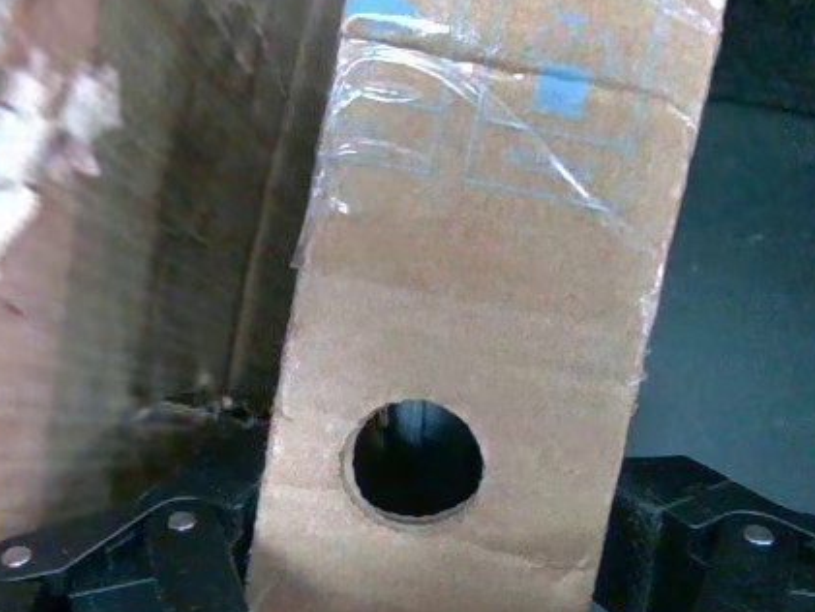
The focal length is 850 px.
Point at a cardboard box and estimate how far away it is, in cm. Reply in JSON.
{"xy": [529, 26], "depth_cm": 11.9}
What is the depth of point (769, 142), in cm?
29.9
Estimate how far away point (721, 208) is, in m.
0.302
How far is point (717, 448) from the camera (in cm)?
30.5
